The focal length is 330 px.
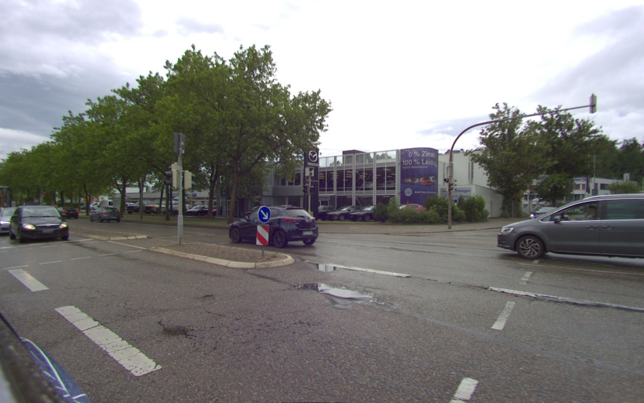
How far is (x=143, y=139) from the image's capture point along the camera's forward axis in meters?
24.8

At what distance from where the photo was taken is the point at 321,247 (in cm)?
1233

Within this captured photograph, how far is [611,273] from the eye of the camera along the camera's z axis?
751 centimetres

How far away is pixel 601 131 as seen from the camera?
121ft

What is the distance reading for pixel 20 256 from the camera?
10.4 metres

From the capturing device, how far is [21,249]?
12.0m

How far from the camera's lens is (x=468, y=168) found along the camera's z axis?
42.6 meters

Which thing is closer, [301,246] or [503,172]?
[301,246]

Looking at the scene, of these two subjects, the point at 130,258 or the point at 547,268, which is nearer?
the point at 547,268

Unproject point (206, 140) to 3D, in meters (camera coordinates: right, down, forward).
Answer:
(-6.70, -3.51, 20.25)

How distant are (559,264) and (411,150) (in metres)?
23.6

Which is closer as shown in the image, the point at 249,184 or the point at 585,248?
the point at 585,248

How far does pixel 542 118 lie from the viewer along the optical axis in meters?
41.8

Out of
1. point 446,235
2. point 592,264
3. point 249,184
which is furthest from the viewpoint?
point 249,184

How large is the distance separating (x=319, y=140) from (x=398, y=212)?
25.8 feet

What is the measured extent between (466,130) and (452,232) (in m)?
6.03

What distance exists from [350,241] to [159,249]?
7568 millimetres

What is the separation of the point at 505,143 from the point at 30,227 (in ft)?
118

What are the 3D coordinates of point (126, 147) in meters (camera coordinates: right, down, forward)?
(-14.11, -3.82, 24.85)

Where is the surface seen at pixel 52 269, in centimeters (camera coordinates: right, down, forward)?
(-629, 160, 795)

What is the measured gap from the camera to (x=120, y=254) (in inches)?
398

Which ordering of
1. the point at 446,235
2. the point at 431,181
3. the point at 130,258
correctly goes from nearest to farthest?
the point at 130,258 → the point at 446,235 → the point at 431,181

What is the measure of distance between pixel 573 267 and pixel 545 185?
37.6 meters
